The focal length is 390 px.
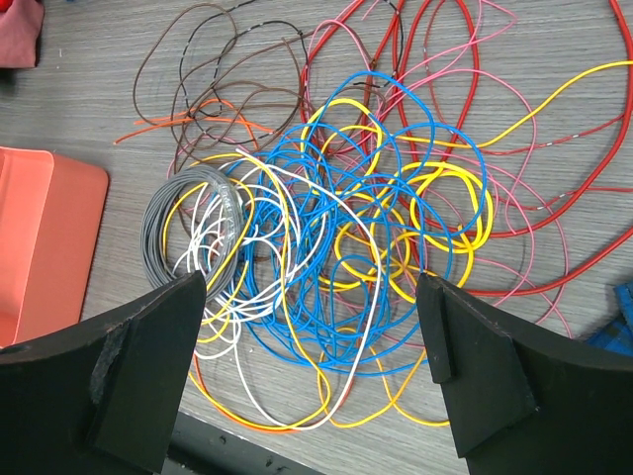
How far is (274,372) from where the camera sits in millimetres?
304

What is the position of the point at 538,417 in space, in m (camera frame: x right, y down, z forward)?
(0.041, 0.033, 0.071)

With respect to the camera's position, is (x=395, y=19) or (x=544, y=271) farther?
(x=395, y=19)

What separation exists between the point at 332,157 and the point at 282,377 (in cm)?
17.5

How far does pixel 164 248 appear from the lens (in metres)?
0.35

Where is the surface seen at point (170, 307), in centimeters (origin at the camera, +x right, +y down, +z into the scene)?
(-4.4, 2.1, 11.6)

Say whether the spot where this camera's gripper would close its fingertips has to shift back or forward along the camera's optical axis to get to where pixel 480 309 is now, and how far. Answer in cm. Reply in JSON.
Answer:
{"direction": "back", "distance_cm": 4.5}

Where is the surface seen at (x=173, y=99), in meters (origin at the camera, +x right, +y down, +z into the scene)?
(-0.140, -0.133, 0.373)

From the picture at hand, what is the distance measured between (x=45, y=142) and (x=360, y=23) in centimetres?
38.0

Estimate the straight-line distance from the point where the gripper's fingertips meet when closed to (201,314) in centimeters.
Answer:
4.3

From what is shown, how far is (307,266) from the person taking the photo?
0.928ft

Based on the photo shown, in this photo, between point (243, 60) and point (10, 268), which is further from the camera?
point (10, 268)

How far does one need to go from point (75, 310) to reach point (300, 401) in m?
0.25

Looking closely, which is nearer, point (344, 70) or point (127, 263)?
point (344, 70)

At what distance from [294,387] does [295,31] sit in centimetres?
29.2

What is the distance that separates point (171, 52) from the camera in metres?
0.38

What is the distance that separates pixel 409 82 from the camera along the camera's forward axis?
284 mm

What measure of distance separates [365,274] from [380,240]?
32 mm

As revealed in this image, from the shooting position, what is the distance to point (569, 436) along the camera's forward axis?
6.4cm

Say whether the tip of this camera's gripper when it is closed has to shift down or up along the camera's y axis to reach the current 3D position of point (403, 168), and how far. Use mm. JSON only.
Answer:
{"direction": "up", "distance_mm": 64}

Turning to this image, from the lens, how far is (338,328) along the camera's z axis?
28.4 cm

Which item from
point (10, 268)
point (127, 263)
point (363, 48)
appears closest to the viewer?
point (363, 48)

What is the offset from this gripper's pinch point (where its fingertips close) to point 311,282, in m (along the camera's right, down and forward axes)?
(-0.003, 0.017, 0.148)

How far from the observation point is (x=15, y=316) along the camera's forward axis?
1.407 ft

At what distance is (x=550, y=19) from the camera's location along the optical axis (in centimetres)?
25.3

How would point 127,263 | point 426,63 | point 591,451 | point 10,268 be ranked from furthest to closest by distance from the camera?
point 10,268 > point 127,263 > point 426,63 > point 591,451
